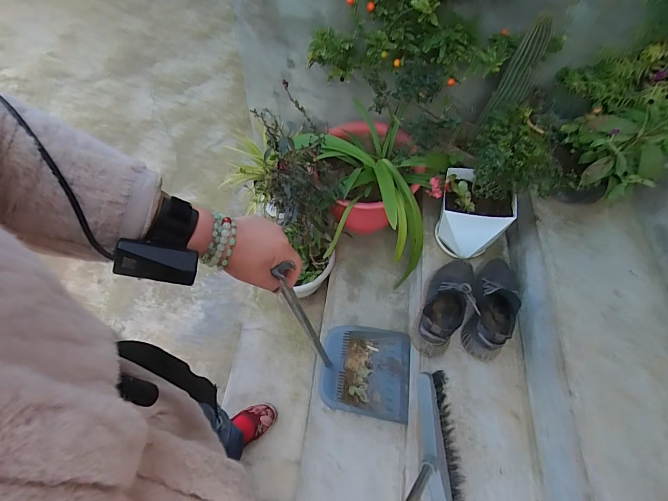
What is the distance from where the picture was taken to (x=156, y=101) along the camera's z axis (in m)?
2.327

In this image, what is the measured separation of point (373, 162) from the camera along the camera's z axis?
1062 mm

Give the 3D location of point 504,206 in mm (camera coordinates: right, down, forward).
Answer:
(430, -112, 895)

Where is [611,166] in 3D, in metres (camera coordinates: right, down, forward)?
(0.604, -0.182, 0.771)

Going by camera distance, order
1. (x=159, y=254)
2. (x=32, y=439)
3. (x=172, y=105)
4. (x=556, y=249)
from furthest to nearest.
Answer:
(x=172, y=105)
(x=556, y=249)
(x=159, y=254)
(x=32, y=439)

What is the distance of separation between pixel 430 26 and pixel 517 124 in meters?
0.344

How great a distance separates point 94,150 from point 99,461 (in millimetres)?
291

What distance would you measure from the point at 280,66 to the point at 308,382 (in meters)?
1.043

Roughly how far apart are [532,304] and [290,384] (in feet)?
2.549

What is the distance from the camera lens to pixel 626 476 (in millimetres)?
611

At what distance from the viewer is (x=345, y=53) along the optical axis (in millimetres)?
980

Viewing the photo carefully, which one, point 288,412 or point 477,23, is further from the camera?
point 288,412

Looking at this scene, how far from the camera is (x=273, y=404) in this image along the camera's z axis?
3.757 feet

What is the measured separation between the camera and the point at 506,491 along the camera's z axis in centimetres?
74.2

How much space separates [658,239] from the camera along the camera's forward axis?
830 millimetres

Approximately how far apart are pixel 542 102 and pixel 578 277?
0.475 m

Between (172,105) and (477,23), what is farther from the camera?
(172,105)

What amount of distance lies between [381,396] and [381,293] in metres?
0.321

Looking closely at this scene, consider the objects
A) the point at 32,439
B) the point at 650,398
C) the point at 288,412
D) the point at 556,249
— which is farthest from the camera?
the point at 288,412

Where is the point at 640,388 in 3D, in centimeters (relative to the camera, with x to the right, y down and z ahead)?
(59.1, 26.6, 68.5)

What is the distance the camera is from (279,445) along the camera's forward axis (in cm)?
108.5

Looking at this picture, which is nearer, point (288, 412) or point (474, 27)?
point (474, 27)

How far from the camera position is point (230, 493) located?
0.290 meters
